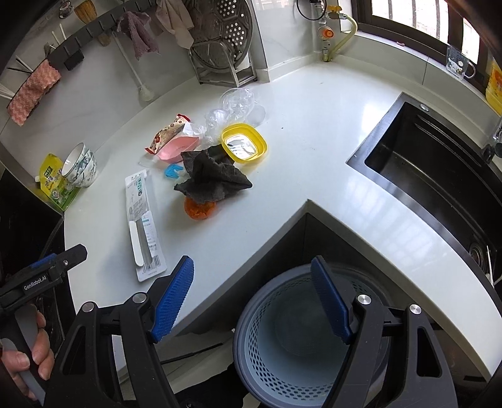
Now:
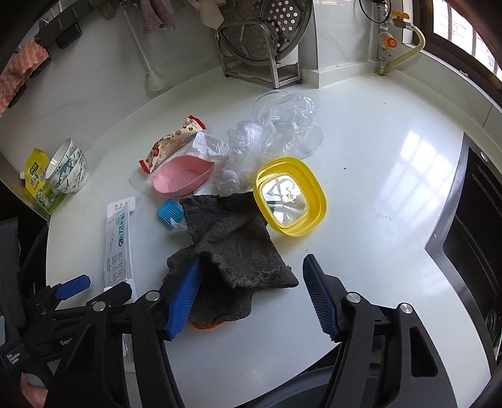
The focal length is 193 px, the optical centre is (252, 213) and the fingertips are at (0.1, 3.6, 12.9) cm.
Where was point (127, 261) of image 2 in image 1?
[146, 202]
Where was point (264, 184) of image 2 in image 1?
[227, 139]
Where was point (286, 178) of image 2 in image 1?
[240, 135]
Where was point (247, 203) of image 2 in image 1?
[218, 149]
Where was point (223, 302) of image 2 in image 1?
[208, 195]
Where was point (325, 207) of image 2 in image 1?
[266, 147]
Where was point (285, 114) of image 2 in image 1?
[237, 101]
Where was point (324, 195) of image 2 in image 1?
[265, 142]
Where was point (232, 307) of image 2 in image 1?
[213, 194]
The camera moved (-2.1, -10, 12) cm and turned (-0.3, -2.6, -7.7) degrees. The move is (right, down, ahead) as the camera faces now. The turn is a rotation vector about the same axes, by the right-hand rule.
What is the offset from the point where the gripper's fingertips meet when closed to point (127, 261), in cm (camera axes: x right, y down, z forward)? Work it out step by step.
In image 1: (146, 202)
Lens distortion: too large to triangulate
Estimated depth ≈ 18.3 cm
Right of the camera ≈ -14.3 cm
Down from the camera ≈ 5.5 cm
Offset = (right, down, depth) - fingertips = (-14.3, 5.5, 18.3) - (0.1, 3.6, 12.9) = (-14.4, 1.9, 5.4) cm
Would the fingertips close on that exact spot? no
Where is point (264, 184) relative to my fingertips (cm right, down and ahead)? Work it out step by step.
In image 1: (227, 139)
Lens distortion: too large to triangulate
Estimated depth ≈ 17.7 cm
Right of the camera = (x - centre x) × depth / focal length = (264 - 252) × 17.7 / 193 = 1.1 cm
Down from the camera = (y - centre y) × depth / focal length = (184 - 213) × 17.7 / 193 = -2.7 cm
Offset = (right, down, depth) - fingertips = (1.1, -2.7, 17.7) - (0.1, 3.6, 12.9) = (1.0, -6.3, 4.8) cm
Would the fingertips close on that exact spot? no
